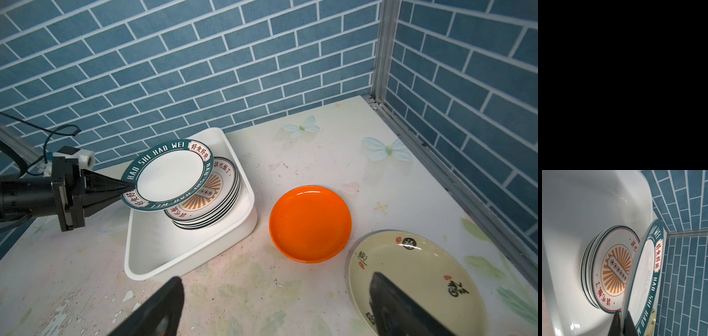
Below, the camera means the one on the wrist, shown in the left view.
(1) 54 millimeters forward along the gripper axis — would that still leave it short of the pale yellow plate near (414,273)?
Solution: yes
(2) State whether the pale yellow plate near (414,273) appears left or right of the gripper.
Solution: right
